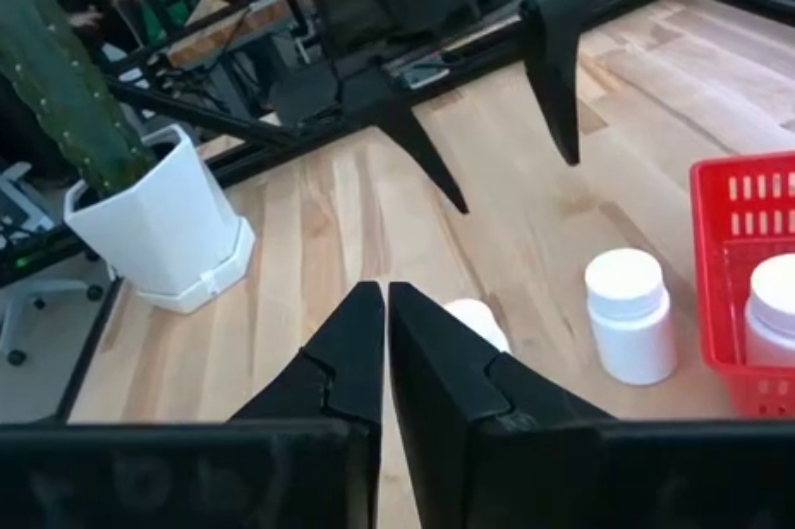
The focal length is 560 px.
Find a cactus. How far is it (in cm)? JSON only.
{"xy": [11, 12], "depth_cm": 41.3}
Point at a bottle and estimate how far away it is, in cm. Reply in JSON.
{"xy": [625, 287], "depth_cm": 27.4}
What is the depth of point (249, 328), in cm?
48.9
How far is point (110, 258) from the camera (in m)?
0.52
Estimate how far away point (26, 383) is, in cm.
220.7
